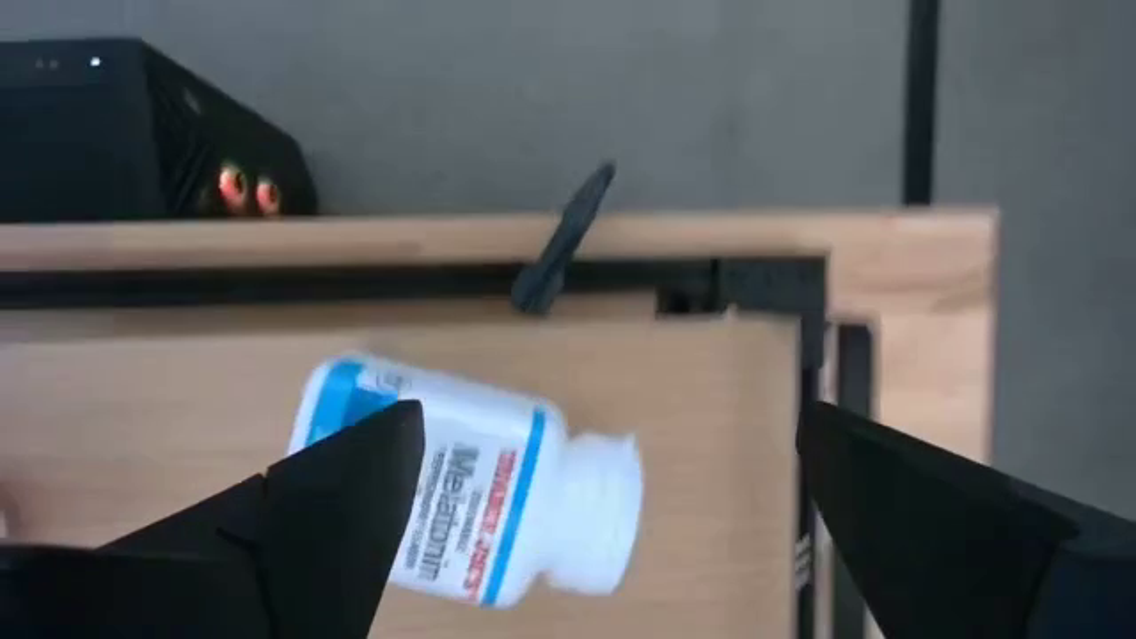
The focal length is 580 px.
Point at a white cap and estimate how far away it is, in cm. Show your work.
Position in the image: (597, 506)
Edge pixels: (589, 594), (603, 435)
Apparent span = √((603 - 589)² + (594 - 435)²) = 160 px
Real span ≈ 4.1 cm
Depth = focal length × real span / apparent span = 580 × 4.1 / 160 = 14.9 cm
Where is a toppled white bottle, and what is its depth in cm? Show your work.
Position in the image: (529, 494)
Edge pixels: (437, 593), (488, 388)
Apparent span = √((488 - 437)² + (593 - 388)²) = 211 px
Real span ≈ 4.9 cm
Depth = focal length × real span / apparent span = 580 × 4.9 / 211 = 13.5 cm
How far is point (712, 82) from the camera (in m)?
1.15
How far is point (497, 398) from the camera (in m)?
0.15
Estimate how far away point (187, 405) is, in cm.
16.5
